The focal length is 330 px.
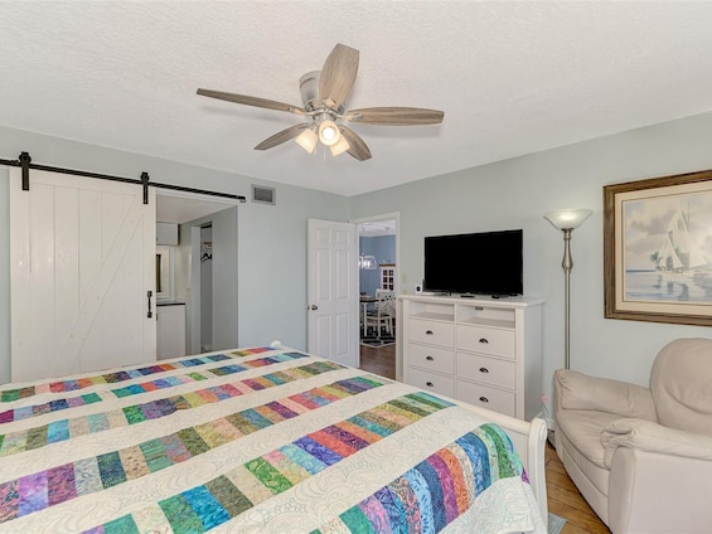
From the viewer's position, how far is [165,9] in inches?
52.7

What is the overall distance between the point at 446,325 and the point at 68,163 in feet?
11.7

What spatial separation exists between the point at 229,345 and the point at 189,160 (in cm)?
205

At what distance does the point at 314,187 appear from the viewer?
4261 millimetres

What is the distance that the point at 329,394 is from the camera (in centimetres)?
161

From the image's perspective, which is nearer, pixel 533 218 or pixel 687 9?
pixel 687 9

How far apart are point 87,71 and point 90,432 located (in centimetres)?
181

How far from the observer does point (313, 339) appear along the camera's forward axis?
420 cm

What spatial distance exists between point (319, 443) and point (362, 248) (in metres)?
9.29

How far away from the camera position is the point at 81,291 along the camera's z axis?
2.73 meters

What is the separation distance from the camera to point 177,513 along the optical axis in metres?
0.82

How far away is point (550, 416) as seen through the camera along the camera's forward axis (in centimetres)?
296

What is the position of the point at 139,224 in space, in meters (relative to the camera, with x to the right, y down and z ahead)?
(-2.00, -0.39, 3.00)

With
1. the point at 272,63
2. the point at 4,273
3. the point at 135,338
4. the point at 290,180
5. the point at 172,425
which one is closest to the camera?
the point at 172,425

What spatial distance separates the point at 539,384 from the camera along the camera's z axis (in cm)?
295

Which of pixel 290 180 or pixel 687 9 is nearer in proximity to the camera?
pixel 687 9

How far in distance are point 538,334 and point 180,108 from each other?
3292 mm

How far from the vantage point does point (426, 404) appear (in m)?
1.49

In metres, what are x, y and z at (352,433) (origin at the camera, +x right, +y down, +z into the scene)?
(-0.02, 0.62, 1.23)

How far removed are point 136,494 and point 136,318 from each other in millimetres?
2560

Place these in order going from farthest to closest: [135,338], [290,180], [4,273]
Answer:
1. [290,180]
2. [135,338]
3. [4,273]

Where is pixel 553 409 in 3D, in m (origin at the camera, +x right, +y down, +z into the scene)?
(1.69, 1.22, 2.89)

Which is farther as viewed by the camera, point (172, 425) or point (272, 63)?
point (272, 63)
